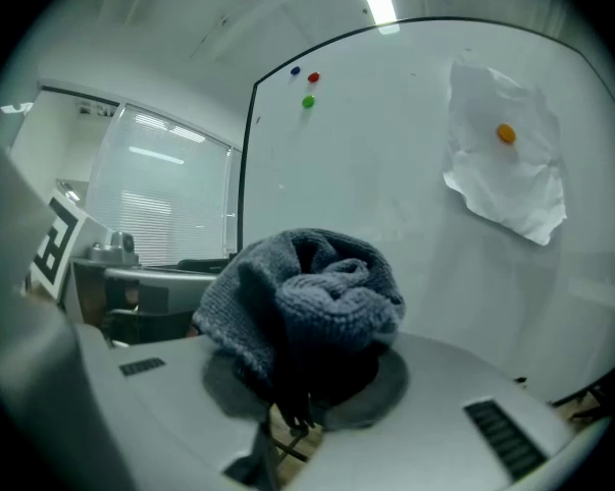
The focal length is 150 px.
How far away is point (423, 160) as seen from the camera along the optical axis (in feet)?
0.536

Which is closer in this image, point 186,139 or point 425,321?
point 425,321

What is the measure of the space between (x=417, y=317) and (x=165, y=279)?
271mm

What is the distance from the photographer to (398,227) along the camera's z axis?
0.186m

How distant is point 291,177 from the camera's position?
28.0cm

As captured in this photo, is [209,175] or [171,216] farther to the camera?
[209,175]

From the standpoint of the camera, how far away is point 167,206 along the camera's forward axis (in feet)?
3.581

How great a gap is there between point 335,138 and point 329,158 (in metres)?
0.041

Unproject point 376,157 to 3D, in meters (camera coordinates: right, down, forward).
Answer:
(0.103, -0.131, 0.198)

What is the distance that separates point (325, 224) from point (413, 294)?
0.162 meters

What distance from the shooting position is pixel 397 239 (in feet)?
0.613

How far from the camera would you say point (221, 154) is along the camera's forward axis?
150.6 cm

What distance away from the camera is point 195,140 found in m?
1.212

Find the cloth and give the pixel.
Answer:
(302, 302)

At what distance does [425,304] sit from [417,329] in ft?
0.124

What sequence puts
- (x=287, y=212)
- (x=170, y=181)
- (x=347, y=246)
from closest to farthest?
(x=347, y=246)
(x=287, y=212)
(x=170, y=181)

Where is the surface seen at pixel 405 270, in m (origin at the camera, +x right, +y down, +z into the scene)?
(0.128, 0.033, 0.181)

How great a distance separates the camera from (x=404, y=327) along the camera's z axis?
177 mm
